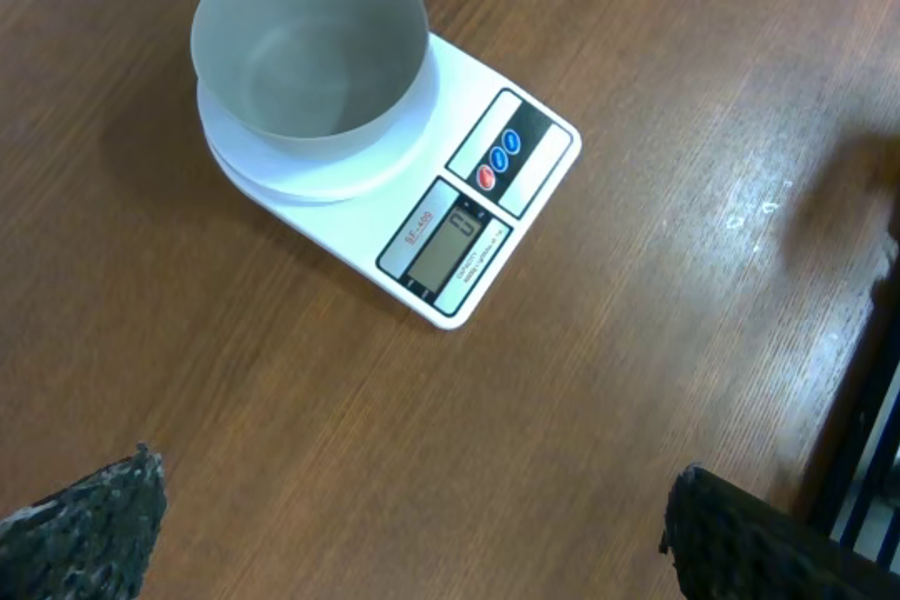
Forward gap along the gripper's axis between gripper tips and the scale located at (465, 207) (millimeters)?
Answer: The scale located at (465, 207): 244 millimeters.
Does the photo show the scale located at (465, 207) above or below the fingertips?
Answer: The scale located at (465, 207) appears above the fingertips in the photo.
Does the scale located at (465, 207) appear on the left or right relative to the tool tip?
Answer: Looks like right.
